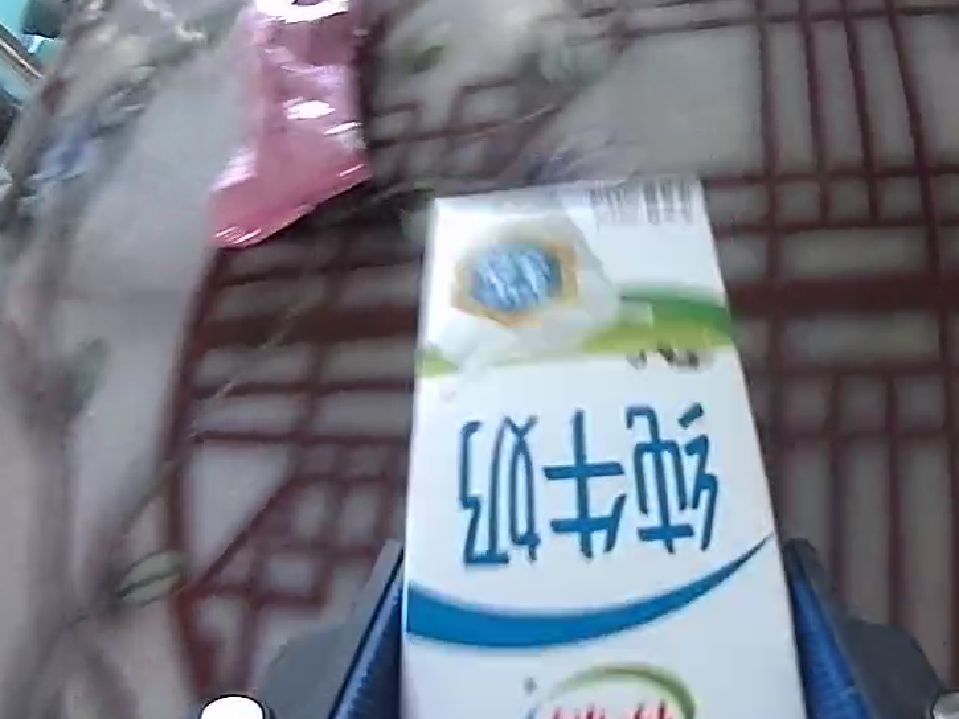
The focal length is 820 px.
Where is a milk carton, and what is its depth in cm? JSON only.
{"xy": [601, 643], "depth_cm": 10.0}
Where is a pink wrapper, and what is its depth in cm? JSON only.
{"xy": [299, 153], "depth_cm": 24.7}
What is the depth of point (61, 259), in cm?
31.5
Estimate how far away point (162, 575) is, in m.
0.23
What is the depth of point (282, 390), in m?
0.24
